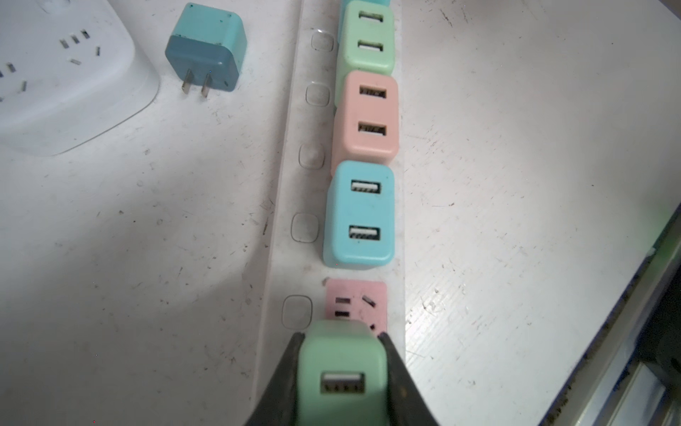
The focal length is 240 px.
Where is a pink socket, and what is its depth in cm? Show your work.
Pixel: (367, 114)
Edge pixels: (364, 161), (370, 73)
Span in pixels = sqrt((370 - 364)^2 + (161 - 73)^2) = 88 px
Actual span ≈ 3.9 cm
Depth = focal length * actual span / span in pixels = 240 * 3.9 / 88 = 10.6 cm
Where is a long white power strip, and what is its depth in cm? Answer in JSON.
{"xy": [79, 77], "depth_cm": 14.1}
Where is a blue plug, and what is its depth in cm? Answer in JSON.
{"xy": [206, 43], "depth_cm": 16.1}
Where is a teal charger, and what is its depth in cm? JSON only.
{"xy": [360, 197], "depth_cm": 9.7}
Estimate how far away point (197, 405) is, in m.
0.135
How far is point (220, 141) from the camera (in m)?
0.173
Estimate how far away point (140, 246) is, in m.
0.150
